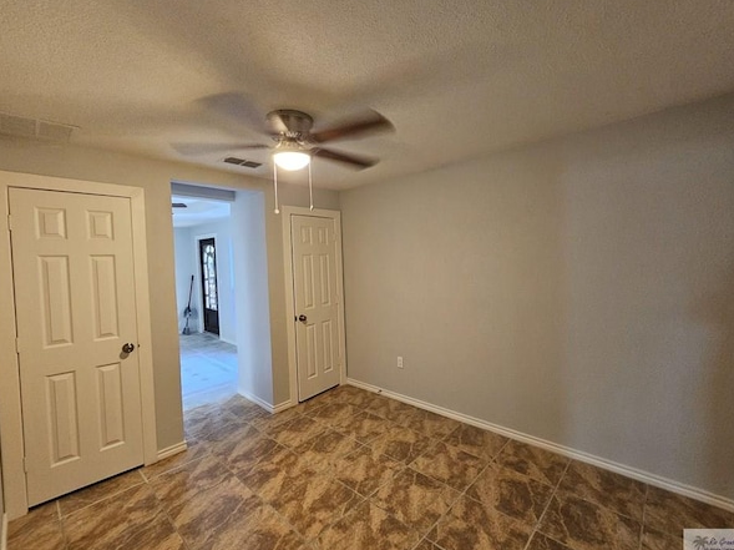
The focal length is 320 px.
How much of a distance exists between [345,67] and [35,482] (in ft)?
9.98

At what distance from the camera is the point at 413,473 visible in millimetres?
2244

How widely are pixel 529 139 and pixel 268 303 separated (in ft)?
8.88

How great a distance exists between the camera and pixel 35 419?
2095mm

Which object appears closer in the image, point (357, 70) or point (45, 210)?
point (357, 70)

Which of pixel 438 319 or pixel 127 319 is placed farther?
pixel 438 319

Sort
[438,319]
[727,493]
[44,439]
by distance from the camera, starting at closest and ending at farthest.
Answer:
[727,493] → [44,439] → [438,319]

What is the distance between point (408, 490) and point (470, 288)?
160 centimetres

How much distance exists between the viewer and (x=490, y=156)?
2.60 metres

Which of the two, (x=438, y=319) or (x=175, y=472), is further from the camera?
(x=438, y=319)

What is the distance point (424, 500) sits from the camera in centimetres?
198

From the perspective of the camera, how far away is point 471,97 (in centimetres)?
168

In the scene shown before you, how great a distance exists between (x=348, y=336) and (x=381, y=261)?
107 cm

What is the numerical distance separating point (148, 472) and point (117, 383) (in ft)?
2.28

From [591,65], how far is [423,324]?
2.33m

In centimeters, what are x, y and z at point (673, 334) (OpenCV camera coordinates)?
(185, 36, 187)

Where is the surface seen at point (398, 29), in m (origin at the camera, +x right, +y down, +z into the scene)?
(0.12, -0.91, 1.18)

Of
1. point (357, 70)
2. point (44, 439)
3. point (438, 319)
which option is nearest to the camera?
point (357, 70)

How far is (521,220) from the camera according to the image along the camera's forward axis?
2461 millimetres

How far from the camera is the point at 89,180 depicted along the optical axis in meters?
2.26

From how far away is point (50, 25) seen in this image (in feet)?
3.75

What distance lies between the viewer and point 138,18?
3.65 feet

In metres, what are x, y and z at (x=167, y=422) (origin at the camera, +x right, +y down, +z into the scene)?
(-1.58, 1.17, 2.62)
